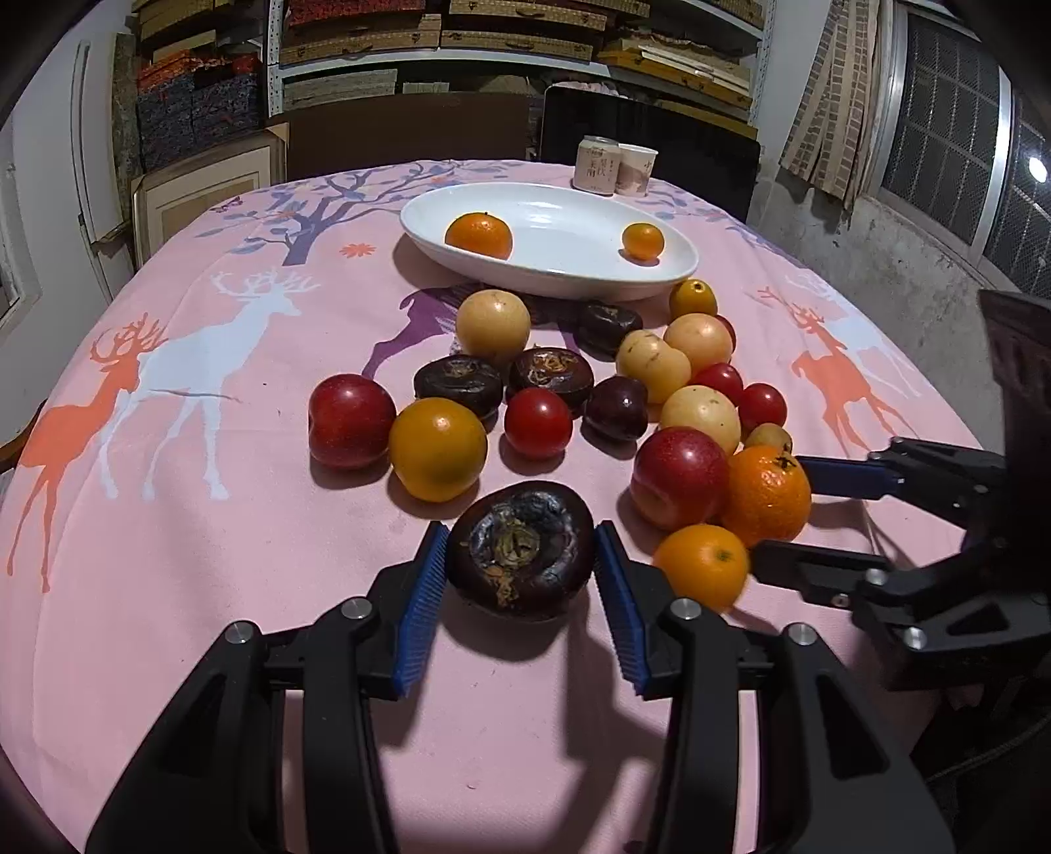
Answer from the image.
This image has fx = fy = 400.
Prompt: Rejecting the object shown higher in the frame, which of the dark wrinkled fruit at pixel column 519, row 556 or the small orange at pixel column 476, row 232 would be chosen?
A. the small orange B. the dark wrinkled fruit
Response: B.

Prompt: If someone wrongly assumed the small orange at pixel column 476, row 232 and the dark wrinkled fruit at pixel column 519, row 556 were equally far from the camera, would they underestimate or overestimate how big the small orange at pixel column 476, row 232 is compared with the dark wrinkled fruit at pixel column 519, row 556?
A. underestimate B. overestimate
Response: A.

